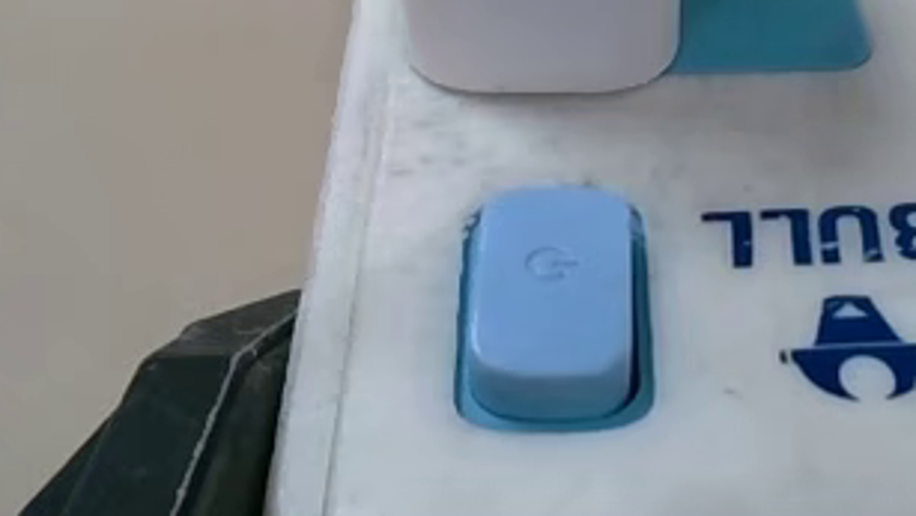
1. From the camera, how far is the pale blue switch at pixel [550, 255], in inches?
3.1 inches
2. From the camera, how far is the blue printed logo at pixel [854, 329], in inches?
3.1 inches
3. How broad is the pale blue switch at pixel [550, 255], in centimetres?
1.1 centimetres
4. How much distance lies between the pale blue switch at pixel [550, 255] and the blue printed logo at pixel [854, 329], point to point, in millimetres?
21 millimetres
